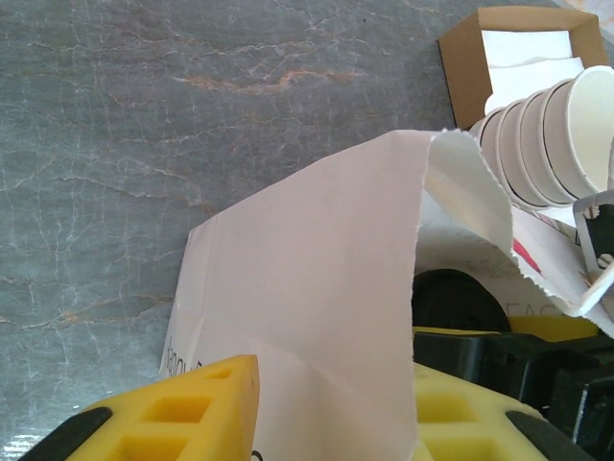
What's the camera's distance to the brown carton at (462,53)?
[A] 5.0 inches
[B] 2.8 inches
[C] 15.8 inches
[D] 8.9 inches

[C] 15.8 inches

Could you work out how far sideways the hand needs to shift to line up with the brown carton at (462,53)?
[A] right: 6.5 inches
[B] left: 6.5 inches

[A] right: 6.5 inches

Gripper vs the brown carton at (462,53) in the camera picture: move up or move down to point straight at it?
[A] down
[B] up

[B] up

